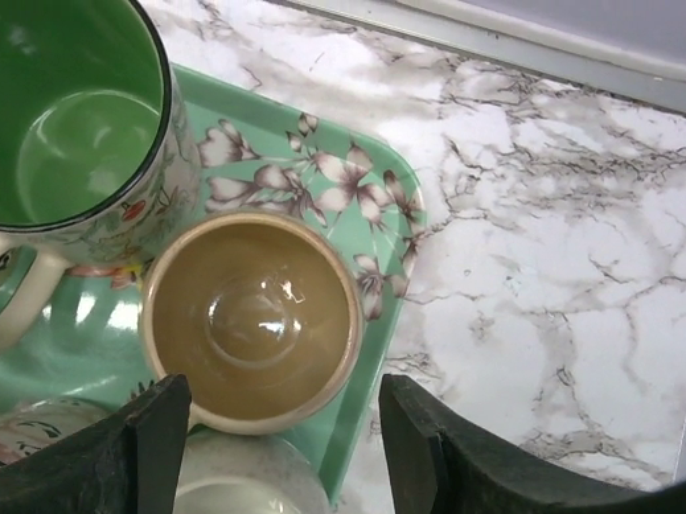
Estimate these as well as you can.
- What is the projected distance from the fingertips to the tan cup seen at column 250, row 313 along the approach direction? Round it.
- ~10 cm
- Is the gripper's aim off the teal tray seen at column 271, row 157 by no more than 2.5 cm? (Y/N)
- N
- In the left-right direction, how far is the tan cup seen at column 250, row 313 from the fingers? Round it.
- left 2 cm
